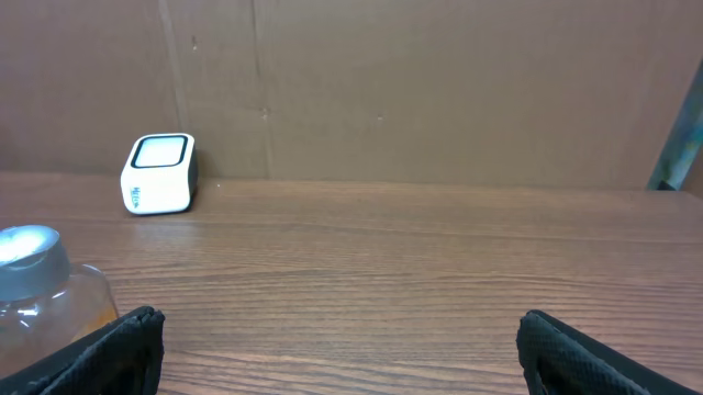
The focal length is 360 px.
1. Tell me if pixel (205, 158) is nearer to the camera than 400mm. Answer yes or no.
No.
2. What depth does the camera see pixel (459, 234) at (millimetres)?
477mm.
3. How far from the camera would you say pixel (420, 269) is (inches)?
16.1in.
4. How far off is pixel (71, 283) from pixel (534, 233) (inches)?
19.5in.
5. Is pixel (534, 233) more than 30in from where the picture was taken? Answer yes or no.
No.
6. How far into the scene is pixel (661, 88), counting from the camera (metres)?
0.540m.
